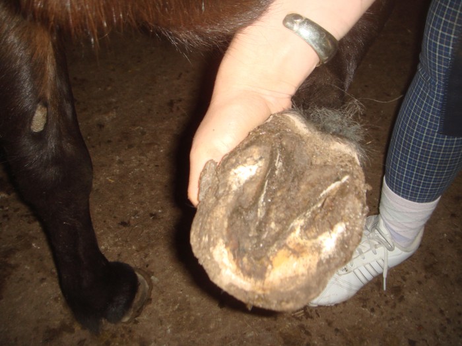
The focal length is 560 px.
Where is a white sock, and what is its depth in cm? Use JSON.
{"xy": [403, 216], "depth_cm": 72.0}
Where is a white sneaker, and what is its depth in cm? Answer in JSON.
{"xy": [365, 263], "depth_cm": 77.6}
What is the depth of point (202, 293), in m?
0.759
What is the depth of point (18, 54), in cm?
53.4
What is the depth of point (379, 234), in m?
0.786
